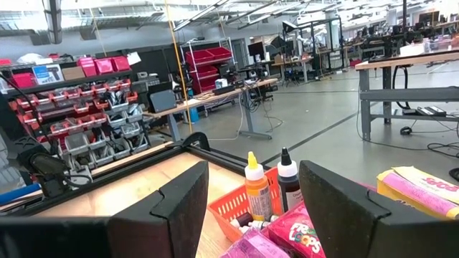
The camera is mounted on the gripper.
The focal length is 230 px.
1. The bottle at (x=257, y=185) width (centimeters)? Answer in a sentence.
The width across the bottle at (x=257, y=185) works out to 3.4 centimeters.
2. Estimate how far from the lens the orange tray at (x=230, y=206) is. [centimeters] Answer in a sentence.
Looking through the camera, the orange tray at (x=230, y=206) is about 36.5 centimeters away.
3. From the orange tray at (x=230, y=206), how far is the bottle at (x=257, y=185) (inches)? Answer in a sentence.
distance from the orange tray at (x=230, y=206) to the bottle at (x=257, y=185) is roughly 2.4 inches
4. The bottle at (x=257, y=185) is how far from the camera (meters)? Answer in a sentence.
The bottle at (x=257, y=185) appears at a camera distance of 0.338 meters.
